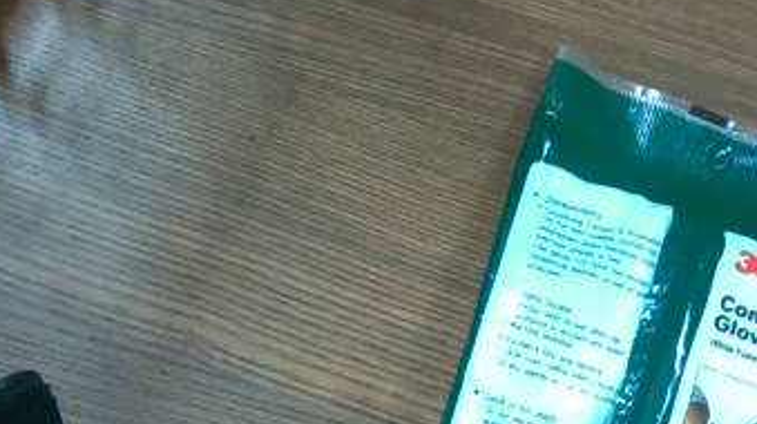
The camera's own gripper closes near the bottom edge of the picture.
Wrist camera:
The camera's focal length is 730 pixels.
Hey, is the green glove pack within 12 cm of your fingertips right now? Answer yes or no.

No.

